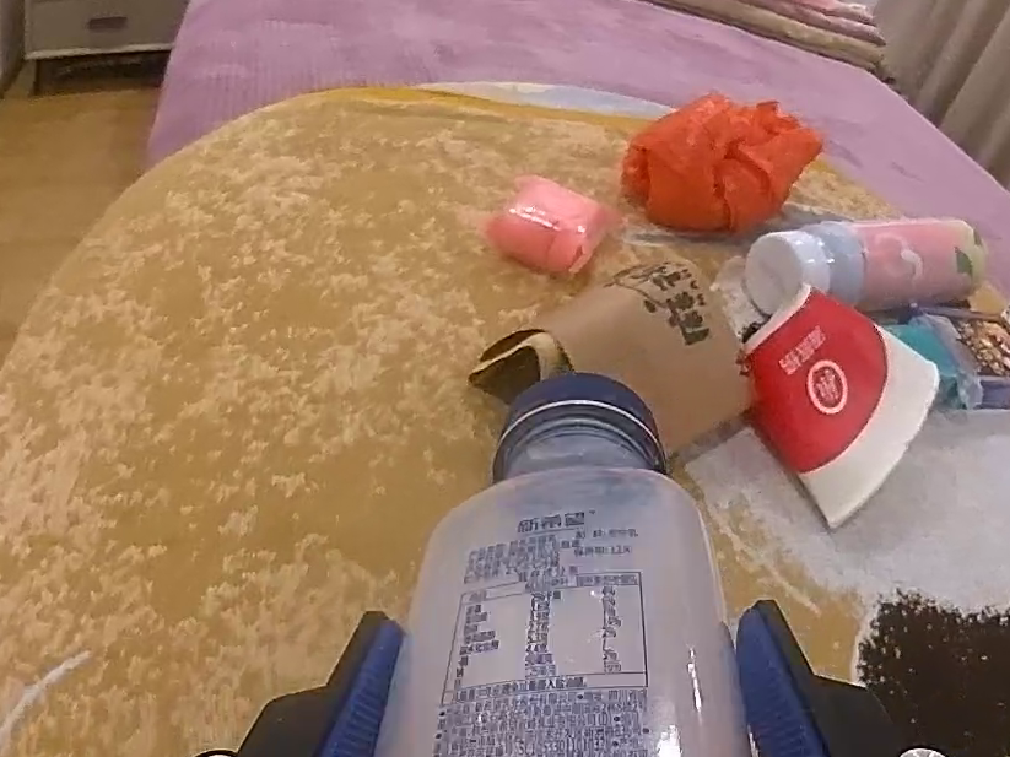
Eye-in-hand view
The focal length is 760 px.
From the viewpoint of someone looking back toward the camera, is the pink pack left of the red-and-white paper cup? no
If a vertical line swept across the image from right to left, which would it hit last: the pink pack or the red-and-white paper cup? the pink pack
In top-left-origin pixel coordinates, is the y of the pink pack minus the y of the red-and-white paper cup positive or negative? negative
